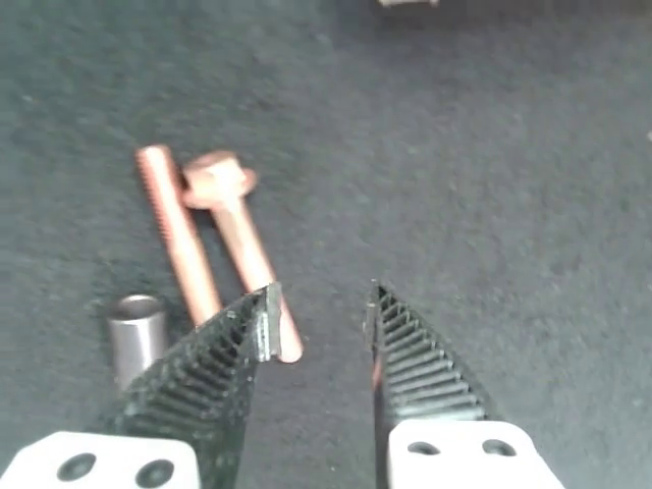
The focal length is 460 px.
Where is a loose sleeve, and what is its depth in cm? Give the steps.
Position in the image: (139, 336)
Opposite edges: (113, 344), (167, 336)
Size in pixels = √((167 - 113)² + (344 - 336)²) = 55 px
True size ≈ 1.6 cm
Distance = focal length · true size / size in pixels = 460 · 1.6 / 55 = 13.4 cm
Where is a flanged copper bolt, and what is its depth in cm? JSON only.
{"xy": [241, 259], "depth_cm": 13.6}
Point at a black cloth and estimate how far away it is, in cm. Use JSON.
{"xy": [508, 154], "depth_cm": 14.1}
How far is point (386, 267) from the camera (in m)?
0.151
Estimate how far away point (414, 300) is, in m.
0.157
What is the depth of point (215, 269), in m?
0.144
